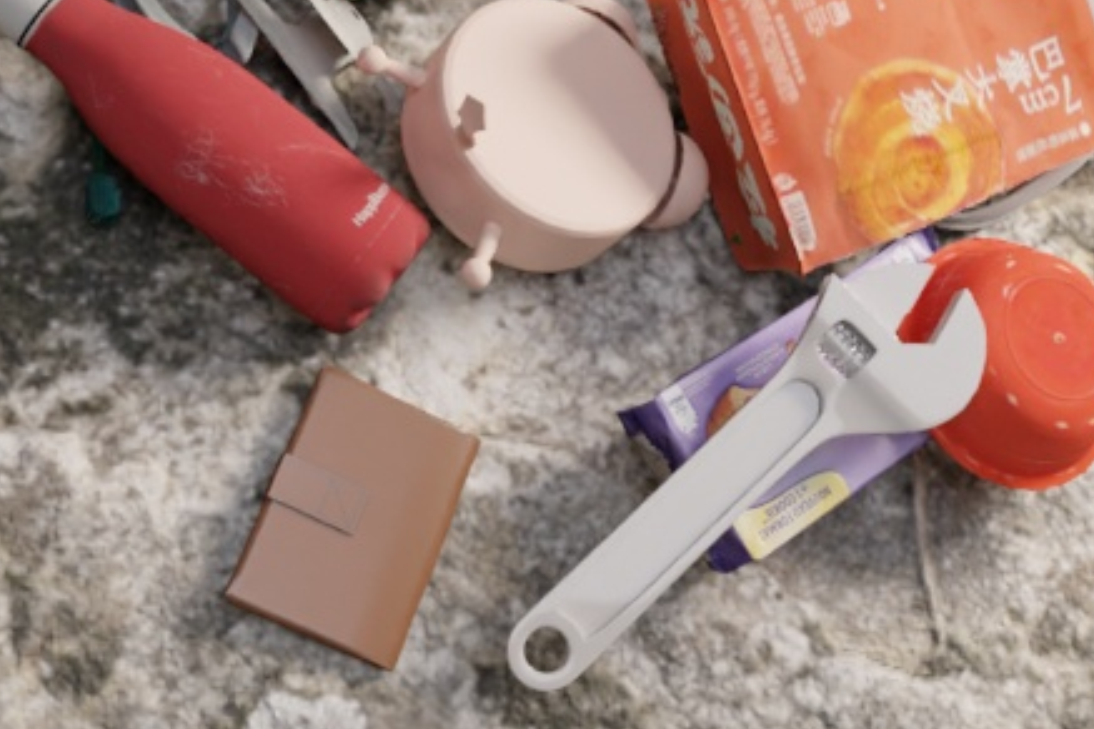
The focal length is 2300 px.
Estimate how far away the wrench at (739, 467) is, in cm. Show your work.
Edge pixels: (505, 645), (983, 314)
True size across the view ≈ 26.8 cm
Apparent size = √((983 - 505)² + (645 - 314)²) = 581 px
Distance from the camera = focal length × true size / apparent size = 2300 × 26.8 / 581 = 106.1 cm
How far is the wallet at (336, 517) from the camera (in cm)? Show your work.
Edge pixels: (404, 401), (303, 636)
True size across the view ≈ 11.9 cm
Apparent size = √((404 - 303)² + (636 - 401)²) = 256 px
Distance from the camera = focal length × true size / apparent size = 2300 × 11.9 / 256 = 106.9 cm
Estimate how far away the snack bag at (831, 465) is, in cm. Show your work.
Edge pixels: (628, 433), (939, 238)
True size across the view ≈ 18.0 cm
Apparent size = √((939 - 628)² + (433 - 238)²) = 367 px
Distance from the camera = focal length × true size / apparent size = 2300 × 18.0 / 367 = 112.8 cm
